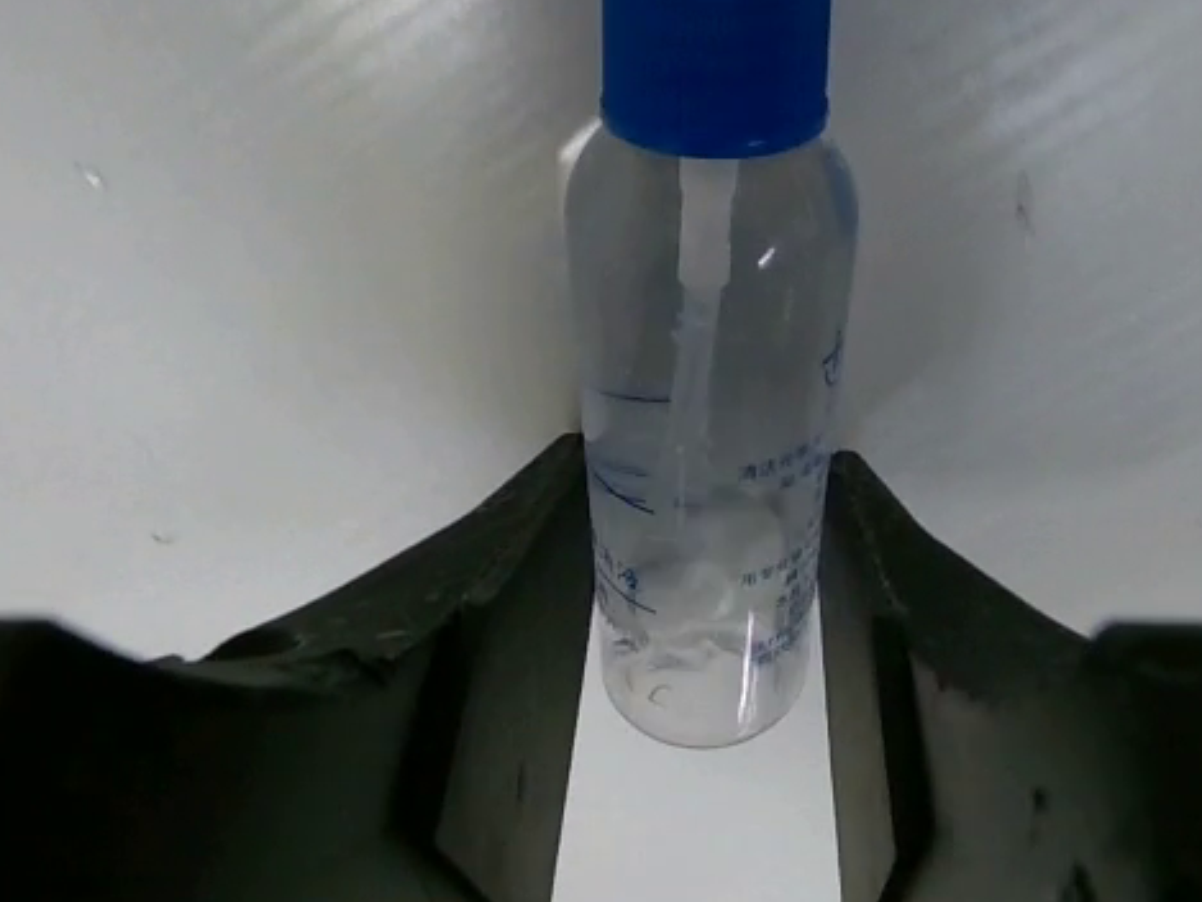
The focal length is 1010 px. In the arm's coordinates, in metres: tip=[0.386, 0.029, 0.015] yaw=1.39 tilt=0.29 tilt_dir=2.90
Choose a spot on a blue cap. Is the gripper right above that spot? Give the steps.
Blue cap: pixel (716, 60)
Spot straight below the gripper: (707, 465)
Gap right in the picture ≈ 0.003 m
Gap up in the picture ≈ 0.066 m
Picture right, in the arm's axes = (cos(yaw), sin(yaw)) = (cos(1.39), sin(1.39)) = (0.180, 0.984)
Picture up, in the arm's axes = (-sin(yaw), cos(yaw)) = (-0.984, 0.180)
Move = gap right × picture right + gap up × picture up = 0.003 × (0.180, 0.984) + 0.066 × (-0.984, 0.180) = (-0.064, 0.015) m
New position = tip + move = (0.386, 0.029) + (-0.064, 0.015) = (0.322, 0.044) m
Length of the move = √((-0.064)² + 0.015²) = 0.066 m
Lined up (within 0.02 m)? 0.066 ≥ 0.02, so no
